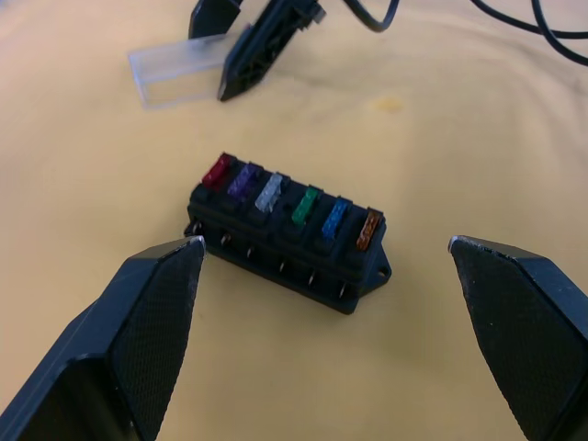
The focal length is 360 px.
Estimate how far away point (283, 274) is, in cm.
18.1
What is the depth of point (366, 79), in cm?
28.5
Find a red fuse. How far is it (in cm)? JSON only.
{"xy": [372, 220], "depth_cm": 17.1}
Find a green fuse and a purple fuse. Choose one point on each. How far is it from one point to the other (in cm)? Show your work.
Green fuse: at (299, 216), depth ≈ 16.9 cm
Purple fuse: at (243, 183), depth ≈ 17.9 cm
Gap across the image ≈ 3.2 cm
Depth gap = 17.9 - 16.9 = 1.0 cm
Total distance = sqrt(gap across the image^2 + depth gap^2) = sqrt(3.2^2 + 1.0^2) = 3.4 cm
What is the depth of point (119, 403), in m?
0.059
